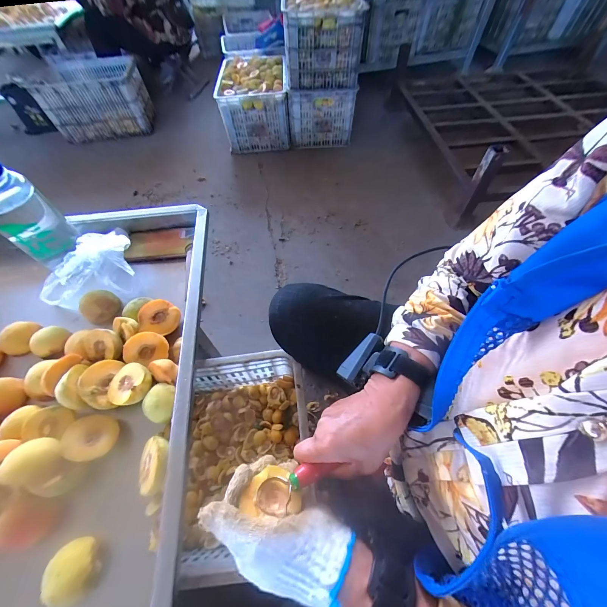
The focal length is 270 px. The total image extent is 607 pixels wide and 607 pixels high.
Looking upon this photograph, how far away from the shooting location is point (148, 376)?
383 mm

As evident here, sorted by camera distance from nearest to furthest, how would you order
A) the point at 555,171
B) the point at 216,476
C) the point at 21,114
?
the point at 555,171 → the point at 216,476 → the point at 21,114

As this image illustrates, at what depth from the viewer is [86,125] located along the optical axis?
5.085ft

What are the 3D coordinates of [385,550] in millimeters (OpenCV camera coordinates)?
(73, 221, 240)

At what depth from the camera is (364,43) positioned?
1.37 metres

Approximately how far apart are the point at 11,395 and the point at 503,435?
0.62m

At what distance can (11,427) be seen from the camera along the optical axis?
0.36 m

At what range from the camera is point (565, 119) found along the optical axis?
1.34 m

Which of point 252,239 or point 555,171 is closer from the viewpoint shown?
point 555,171

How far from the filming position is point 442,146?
1276 mm

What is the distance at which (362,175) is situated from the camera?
1260mm

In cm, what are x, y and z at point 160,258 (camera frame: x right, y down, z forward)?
(-30.1, -9.4, 56.3)

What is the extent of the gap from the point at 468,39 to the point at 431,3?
0.38 meters

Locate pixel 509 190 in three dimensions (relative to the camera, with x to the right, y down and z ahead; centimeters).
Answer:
(82.2, -45.0, 107.1)

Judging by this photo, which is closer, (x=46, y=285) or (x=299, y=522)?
(x=299, y=522)

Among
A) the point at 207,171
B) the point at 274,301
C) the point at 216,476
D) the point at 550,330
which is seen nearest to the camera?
the point at 550,330

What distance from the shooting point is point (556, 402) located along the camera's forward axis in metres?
0.15

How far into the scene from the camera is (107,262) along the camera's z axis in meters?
0.52

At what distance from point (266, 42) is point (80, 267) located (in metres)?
1.67

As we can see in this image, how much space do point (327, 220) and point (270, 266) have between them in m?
0.33

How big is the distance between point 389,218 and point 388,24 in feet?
4.19

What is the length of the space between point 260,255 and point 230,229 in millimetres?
213

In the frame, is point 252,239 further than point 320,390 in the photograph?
Yes
